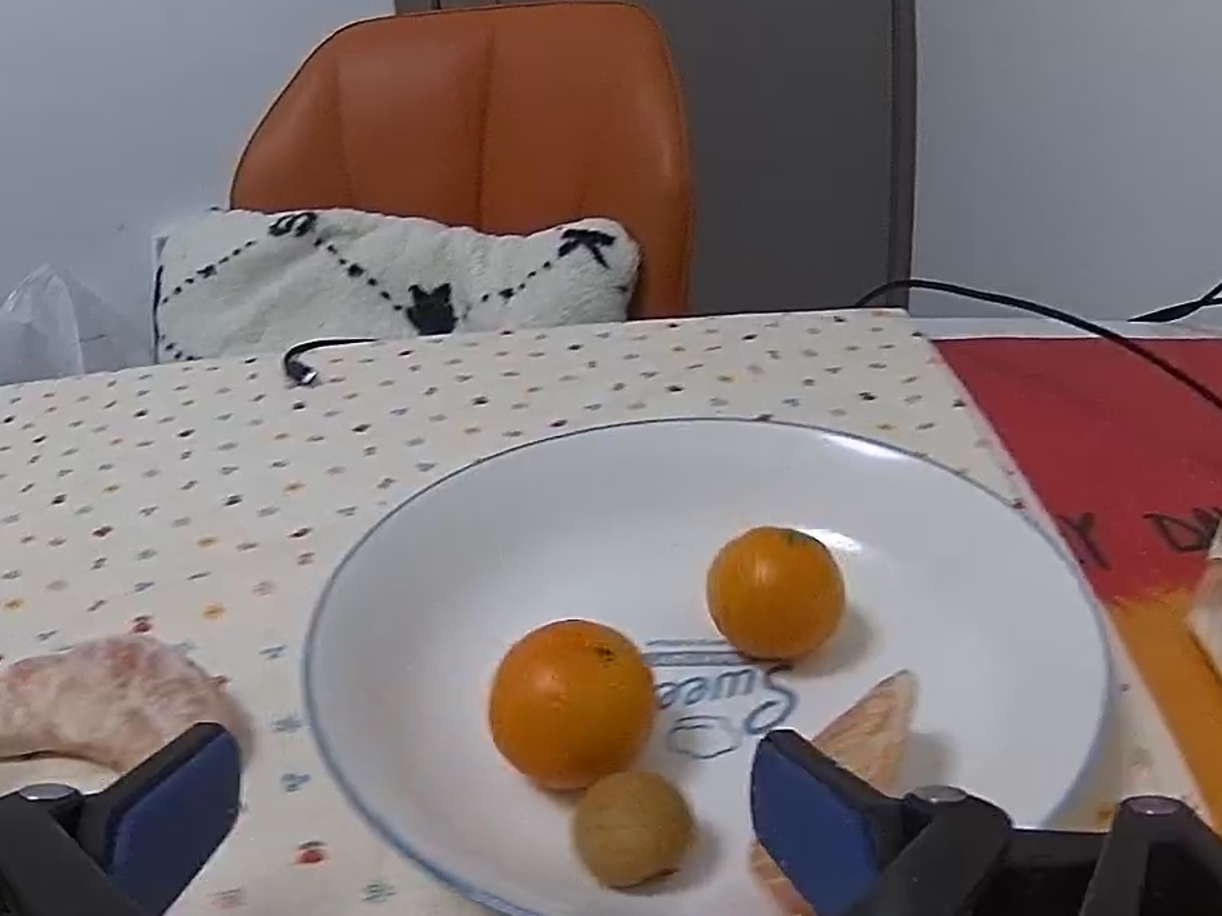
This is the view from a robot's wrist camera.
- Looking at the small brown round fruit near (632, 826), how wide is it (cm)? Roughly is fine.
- 3 cm
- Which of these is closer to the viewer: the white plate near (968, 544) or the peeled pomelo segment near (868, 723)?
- the peeled pomelo segment
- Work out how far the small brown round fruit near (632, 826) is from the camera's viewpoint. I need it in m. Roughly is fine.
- 0.21 m
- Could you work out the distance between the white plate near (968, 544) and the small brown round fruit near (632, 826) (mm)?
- 140 mm
